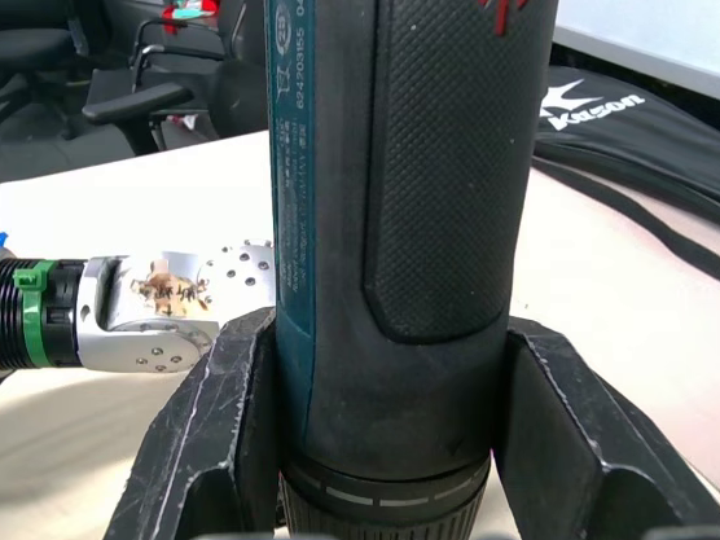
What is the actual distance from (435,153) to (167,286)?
22.1cm

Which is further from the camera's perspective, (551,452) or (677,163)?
(677,163)

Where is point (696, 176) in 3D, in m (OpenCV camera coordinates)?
(0.348, -0.097, 0.532)

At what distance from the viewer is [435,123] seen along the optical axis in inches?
2.32

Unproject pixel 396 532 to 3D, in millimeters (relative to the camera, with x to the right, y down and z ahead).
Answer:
(6, 42, 82)

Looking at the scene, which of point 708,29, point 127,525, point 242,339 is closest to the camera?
point 127,525

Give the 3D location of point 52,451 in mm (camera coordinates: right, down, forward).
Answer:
(-200, 118, 324)

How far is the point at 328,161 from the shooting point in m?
0.062

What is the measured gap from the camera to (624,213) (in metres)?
0.556

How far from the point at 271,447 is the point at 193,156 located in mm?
646

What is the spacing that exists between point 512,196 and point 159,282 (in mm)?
221

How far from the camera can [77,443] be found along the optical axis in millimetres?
329

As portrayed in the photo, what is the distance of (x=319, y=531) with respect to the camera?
3.37 inches

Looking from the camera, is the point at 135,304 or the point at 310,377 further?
the point at 135,304

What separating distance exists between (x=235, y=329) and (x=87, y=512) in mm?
292

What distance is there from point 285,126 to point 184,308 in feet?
0.684

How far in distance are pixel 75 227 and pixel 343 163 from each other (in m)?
0.552

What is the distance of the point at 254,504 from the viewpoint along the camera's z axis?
65mm

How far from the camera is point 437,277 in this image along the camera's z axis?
0.215 ft

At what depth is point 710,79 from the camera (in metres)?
0.776

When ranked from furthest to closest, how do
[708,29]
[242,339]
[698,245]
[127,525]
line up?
[708,29] → [698,245] → [242,339] → [127,525]

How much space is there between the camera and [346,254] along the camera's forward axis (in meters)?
0.064

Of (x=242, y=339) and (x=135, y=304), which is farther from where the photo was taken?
(x=135, y=304)
